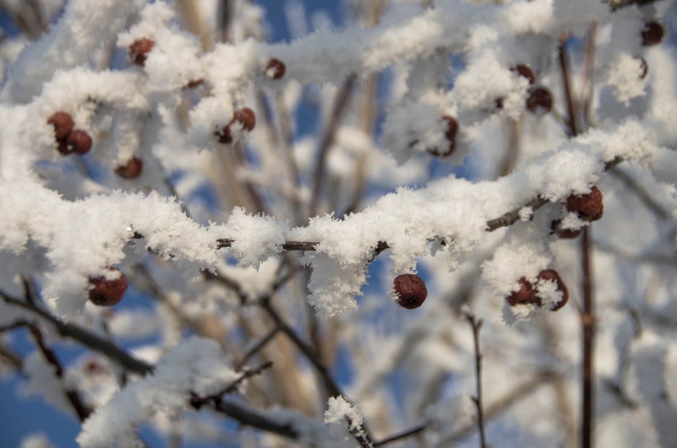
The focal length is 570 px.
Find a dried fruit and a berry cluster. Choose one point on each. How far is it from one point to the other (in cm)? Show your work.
Dried fruit: at (560, 286), depth ≈ 14.5 cm
Berry cluster: at (530, 292), depth ≈ 14.3 cm
Gap in the image plane ≈ 0.8 cm
Depth gap = 14.5 - 14.3 = 0.2 cm
Distance = sqrt(gap in the image plane^2 + depth gap^2) = sqrt(0.8^2 + 0.2^2) = 0.8 cm
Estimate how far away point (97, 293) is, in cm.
12.1
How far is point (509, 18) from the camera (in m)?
0.18
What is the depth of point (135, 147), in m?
0.19
